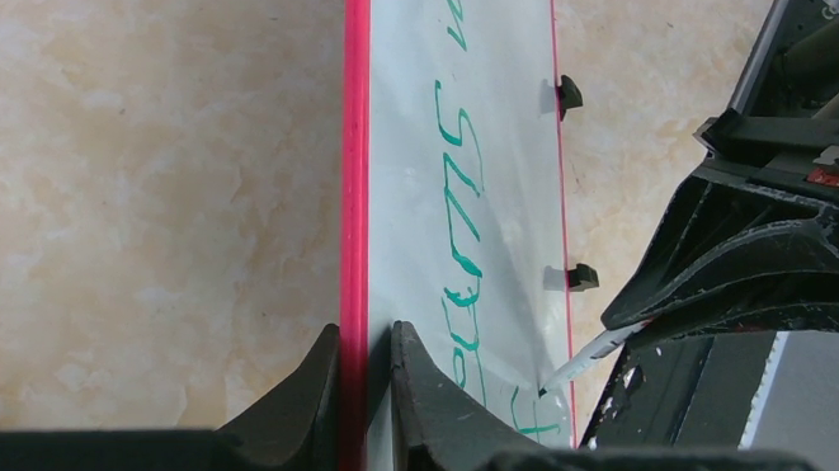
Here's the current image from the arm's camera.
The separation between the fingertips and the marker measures 16.2 centimeters.
